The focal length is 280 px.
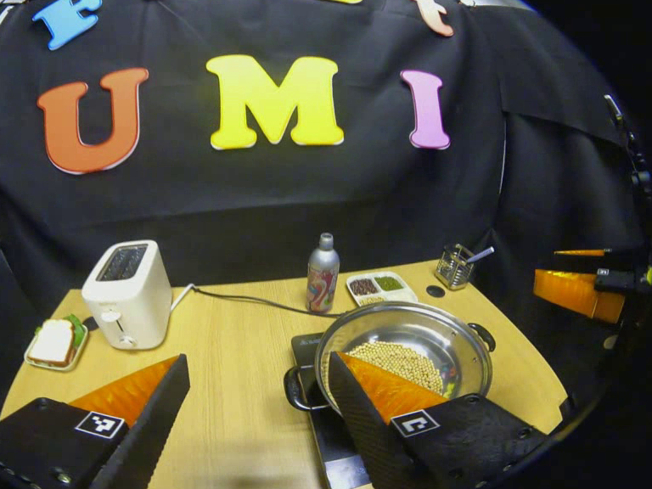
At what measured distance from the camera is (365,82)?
0.621 meters

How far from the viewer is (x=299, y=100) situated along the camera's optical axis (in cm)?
58.4

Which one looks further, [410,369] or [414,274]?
[414,274]

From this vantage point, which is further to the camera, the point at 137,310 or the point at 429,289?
the point at 429,289

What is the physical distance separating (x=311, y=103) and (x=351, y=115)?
0.113m

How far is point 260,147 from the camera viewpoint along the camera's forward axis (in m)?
0.600

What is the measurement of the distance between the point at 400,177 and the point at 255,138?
43.9 centimetres

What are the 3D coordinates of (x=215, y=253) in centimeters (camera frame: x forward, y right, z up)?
(66.3, -28.6, -2.6)

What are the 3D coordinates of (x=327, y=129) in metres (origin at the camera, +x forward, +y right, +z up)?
(0.642, 0.016, 0.332)

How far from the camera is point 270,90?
548mm

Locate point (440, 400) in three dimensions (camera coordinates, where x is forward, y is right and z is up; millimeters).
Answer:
(94, 56, -75)

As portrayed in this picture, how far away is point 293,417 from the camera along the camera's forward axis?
0.978ft

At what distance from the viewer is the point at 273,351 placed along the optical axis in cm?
40.9

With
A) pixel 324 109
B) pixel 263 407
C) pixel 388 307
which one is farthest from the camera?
pixel 324 109

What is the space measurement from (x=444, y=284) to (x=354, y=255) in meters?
0.295

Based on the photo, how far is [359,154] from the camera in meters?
0.701

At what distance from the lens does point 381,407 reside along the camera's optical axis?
9.3cm

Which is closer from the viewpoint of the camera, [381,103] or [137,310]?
[137,310]

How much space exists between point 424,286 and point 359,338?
300 mm

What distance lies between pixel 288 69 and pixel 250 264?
0.601 m

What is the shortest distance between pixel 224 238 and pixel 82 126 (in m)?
0.517

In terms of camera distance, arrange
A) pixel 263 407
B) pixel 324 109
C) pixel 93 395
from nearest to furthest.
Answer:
pixel 93 395 < pixel 263 407 < pixel 324 109

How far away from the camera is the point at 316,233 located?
752 mm
